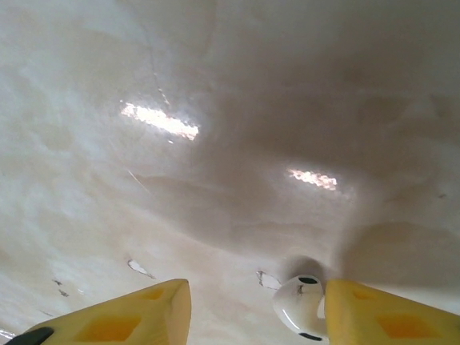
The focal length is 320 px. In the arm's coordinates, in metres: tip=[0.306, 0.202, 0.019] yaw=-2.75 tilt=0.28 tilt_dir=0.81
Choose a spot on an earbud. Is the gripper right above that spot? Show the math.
Earbud: pixel (298, 299)
Where the gripper would land: (266, 267)
Gap right in the image ≈ 0.011 m
Gap up in the image ≈ -0.001 m
Image right, in the arm's axes = (cos(yaw), sin(yaw)) = (cos(-2.75), sin(-2.75)) = (-0.924, -0.382)
Image up, in the arm's axes = (-sin(yaw), cos(yaw)) = (0.382, -0.924)
Move = gap right × image right + gap up × image up = 0.011 × (-0.924, -0.382) + (-0.001) × (0.382, -0.924) = (-0.011, -0.003) m
Target = tip + move = (0.306, 0.202) + (-0.011, -0.003) = (0.295, 0.199) m
Length of the move = √((-0.011)² + (-0.003)²) = 0.011 m
Lined up (within 0.02 m)? 0.011 < 0.02, so yes
